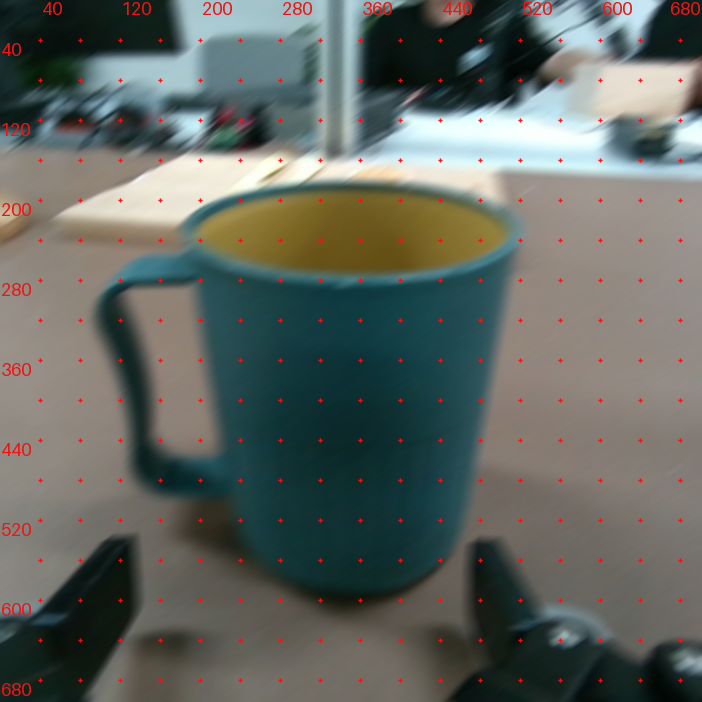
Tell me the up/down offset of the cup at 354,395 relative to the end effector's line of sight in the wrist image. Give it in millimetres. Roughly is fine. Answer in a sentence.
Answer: The TCP, moving up or down in the tool frame to center on the cup at 354,395, needs to go 57 mm up.
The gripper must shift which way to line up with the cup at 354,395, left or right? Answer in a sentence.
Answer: The lateral correction needed for the cup at 354,395 is to the right.
